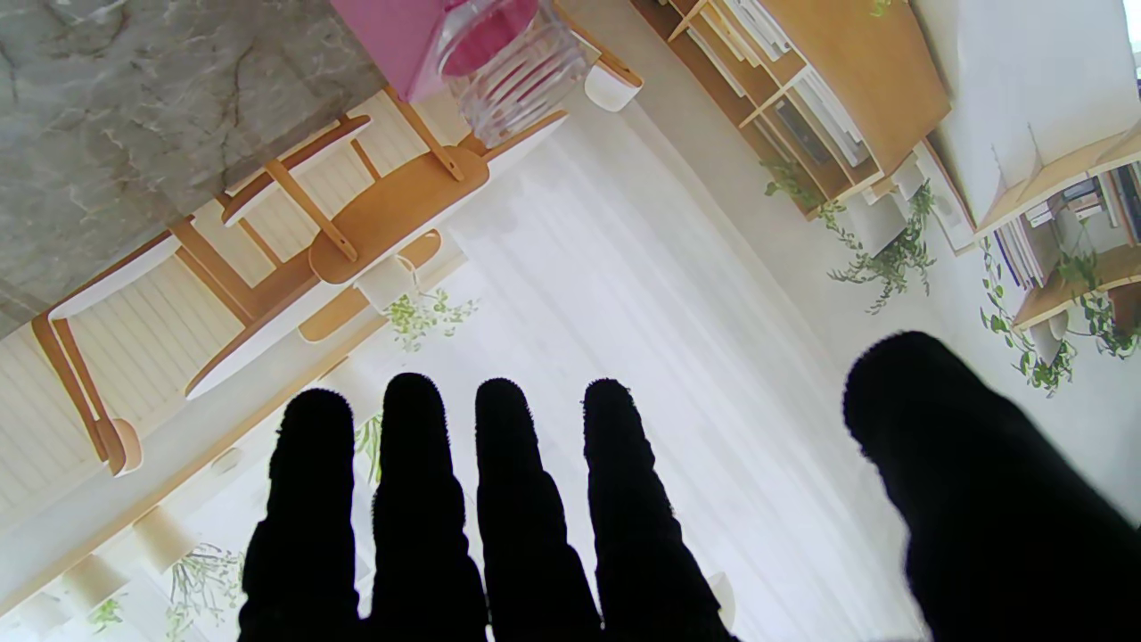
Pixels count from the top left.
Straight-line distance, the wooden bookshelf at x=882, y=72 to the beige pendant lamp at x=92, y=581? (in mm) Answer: 885
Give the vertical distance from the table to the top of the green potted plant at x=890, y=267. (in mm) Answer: 444
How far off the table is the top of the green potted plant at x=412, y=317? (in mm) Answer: 203
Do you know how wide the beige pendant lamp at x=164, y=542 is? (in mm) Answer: 37
